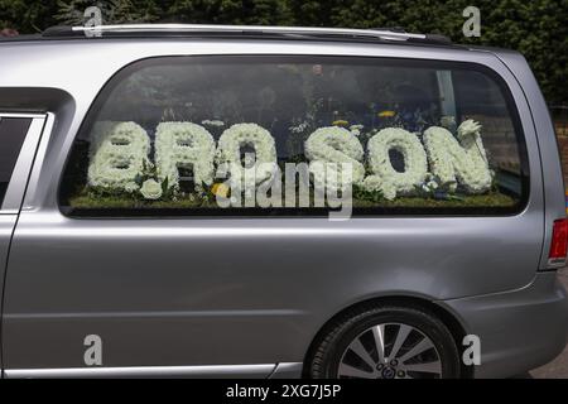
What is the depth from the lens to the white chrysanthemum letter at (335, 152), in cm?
334.0
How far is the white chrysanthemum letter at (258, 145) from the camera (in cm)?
330.1
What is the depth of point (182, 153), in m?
3.275
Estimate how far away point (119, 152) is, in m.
3.225
